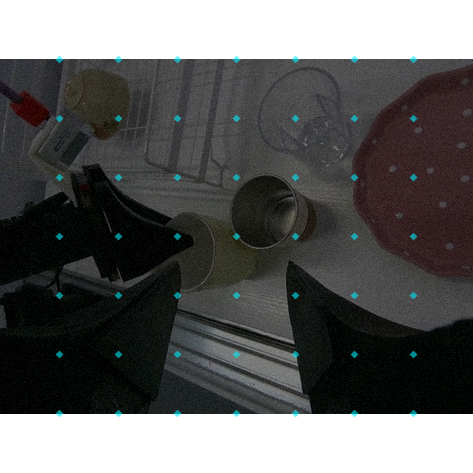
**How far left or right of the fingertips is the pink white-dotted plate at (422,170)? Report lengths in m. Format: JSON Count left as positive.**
{"left_m": -0.184}

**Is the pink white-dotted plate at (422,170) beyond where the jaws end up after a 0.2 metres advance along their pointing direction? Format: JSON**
{"result": false}

